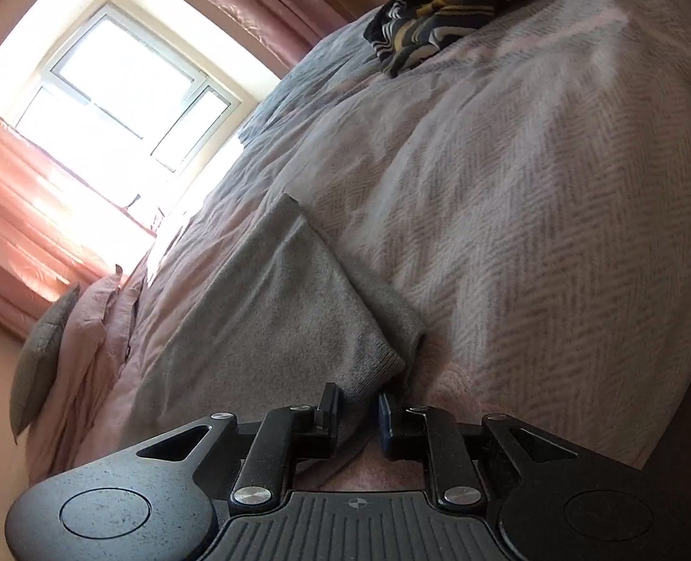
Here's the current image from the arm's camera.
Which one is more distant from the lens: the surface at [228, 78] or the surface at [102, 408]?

the surface at [228, 78]

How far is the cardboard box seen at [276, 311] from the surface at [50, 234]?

not in frame

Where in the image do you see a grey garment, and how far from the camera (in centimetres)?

[272, 321], 21.3 cm

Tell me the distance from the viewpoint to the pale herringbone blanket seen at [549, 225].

12.7 cm

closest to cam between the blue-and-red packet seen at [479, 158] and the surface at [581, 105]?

no blue-and-red packet in this image

